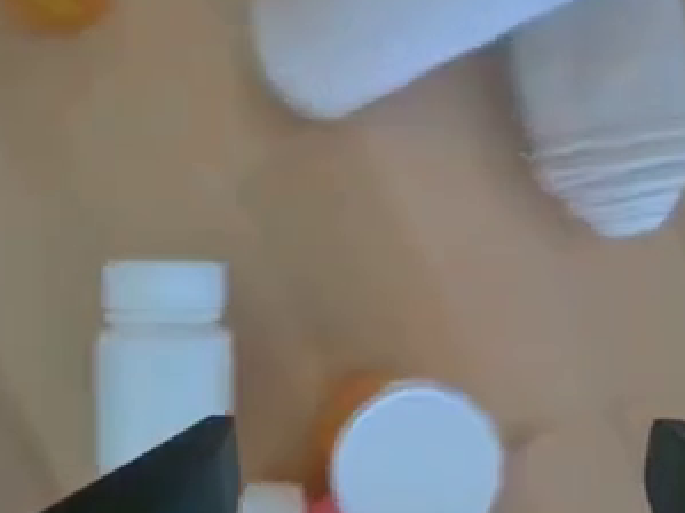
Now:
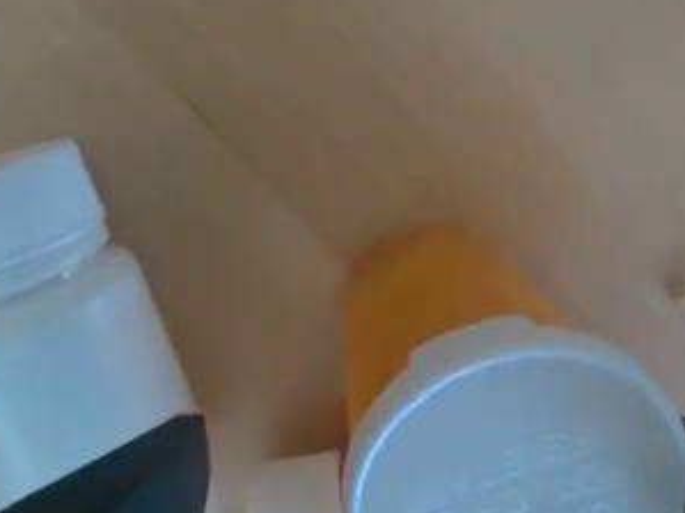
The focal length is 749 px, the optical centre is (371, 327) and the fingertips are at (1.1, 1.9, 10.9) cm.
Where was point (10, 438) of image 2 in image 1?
[137, 400]
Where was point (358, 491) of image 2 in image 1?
[342, 447]
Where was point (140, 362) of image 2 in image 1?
[221, 383]
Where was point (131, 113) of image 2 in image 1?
[246, 265]
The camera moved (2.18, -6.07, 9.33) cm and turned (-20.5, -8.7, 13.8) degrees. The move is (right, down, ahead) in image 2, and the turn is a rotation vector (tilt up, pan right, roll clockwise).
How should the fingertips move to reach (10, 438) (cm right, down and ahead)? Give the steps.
Match in image 1: (137, 400)
Lens distortion: small
Corrected for the turn = (137, 400) rotated by (20.5, 8.7, -13.8) degrees = (245, 172)
Parallax in y = 172 − 438 = -266 px
Pixels from centre = 172 − 327 = -155 px
Depth = (focal length × move down − pixels from centre × move ahead) / parallax = (749 × (-6.07) − (-155) × 9.33) / (-266) = (-4546.43 − (-1446.15)) / (-266) = -3100.28 / (-266) = 11.7 cm
Right of the camera = (x − centre x) × depth / focal length = (10 − 371) × 11.7 / 749 = -5.6 cm
Down from the camera = (y − centre y) × depth / focal length = (438 − 327) × 11.7 / 749 = 1.7 cm
From the fingertips = (right, down, depth) − fingertips = (-5.6, 1.7, 11.7) − (1.1, 1.9, 10.9) = (-6.7, -0.2, 0.8) cm
If I closed now, would that point be between the fingertips? no
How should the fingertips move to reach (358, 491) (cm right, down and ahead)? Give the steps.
Match in image 1: (342, 447)
Lens distortion: small
Corrected for the turn = (342, 447) rotated by (20.5, 8.7, -13.8) degrees = (454, 167)
Parallax in y = 167 − 491 = -324 px
Pixels from centre = 167 − 327 = -160 px
Depth = (focal length × move down − pixels from centre × move ahead) / parallax = (749 × (-6.07) − (-160) × 9.33) / (-324) = (-4546.43 − (-1492.8)) / (-324) = -3053.63 / (-324) = 9.4 cm
Right of the camera = (x − centre x) × depth / focal length = (358 − 371) × 9.4 / 749 = -0.2 cm
Down from the camera = (y − centre y) × depth / focal length = (491 − 327) × 9.4 / 749 = 2.1 cm
From the fingertips = (right, down, depth) − fingertips = (-0.2, 2.1, 9.4) − (1.1, 1.9, 10.9) = (-1.3, 0.2, -1.5) cm
If I closed now, would that point be between the fingertips? yes
